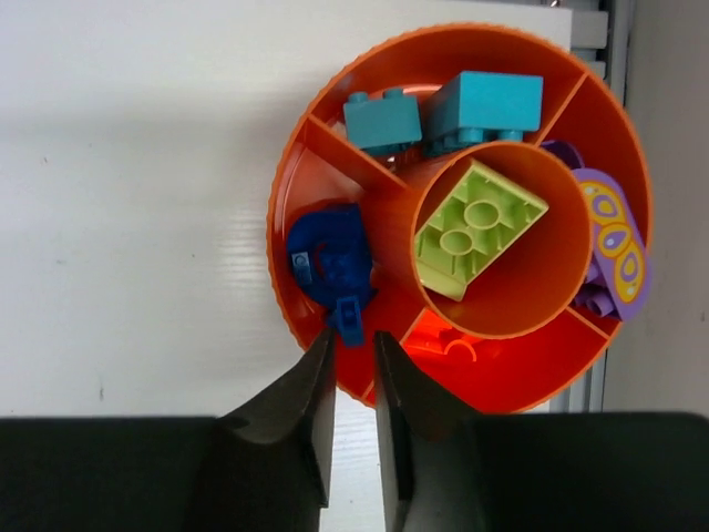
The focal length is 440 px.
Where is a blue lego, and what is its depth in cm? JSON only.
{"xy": [382, 126], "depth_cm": 18.1}
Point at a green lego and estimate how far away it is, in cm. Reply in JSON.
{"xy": [485, 213], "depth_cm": 16.0}
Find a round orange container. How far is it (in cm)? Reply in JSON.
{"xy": [507, 329], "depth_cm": 14.5}
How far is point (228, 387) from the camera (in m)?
0.249
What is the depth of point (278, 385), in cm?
9.3
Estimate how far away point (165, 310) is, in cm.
23.7
